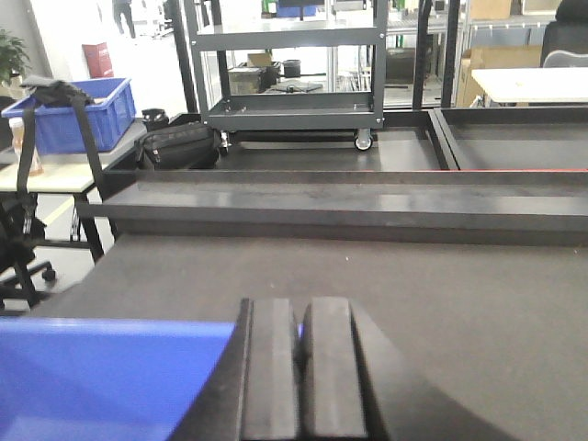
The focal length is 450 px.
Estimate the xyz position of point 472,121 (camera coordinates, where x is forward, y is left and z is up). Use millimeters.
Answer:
(1908, -749, 352)

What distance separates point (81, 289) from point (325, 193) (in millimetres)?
597

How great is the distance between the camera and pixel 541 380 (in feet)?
2.186

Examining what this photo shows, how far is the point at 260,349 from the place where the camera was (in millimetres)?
89

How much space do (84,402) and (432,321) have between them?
0.550m

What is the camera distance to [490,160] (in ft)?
5.120

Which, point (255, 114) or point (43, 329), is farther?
point (255, 114)

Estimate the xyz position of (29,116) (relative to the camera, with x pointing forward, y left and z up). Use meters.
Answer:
(1.453, 0.838, 0.285)

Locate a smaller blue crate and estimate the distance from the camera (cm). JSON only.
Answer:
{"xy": [69, 114], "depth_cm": 149.0}

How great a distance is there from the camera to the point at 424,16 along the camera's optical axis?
174.0cm

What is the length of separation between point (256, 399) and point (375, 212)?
92.0 centimetres

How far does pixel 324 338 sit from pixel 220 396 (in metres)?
0.025

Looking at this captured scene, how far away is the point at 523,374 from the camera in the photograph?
2.223ft

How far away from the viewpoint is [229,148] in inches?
72.84

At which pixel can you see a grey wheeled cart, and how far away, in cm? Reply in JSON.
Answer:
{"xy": [289, 102], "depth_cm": 187.7}

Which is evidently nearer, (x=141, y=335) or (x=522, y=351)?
(x=141, y=335)

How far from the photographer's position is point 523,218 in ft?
3.092

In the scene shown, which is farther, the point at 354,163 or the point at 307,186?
the point at 354,163

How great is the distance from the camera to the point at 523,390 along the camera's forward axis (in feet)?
2.145
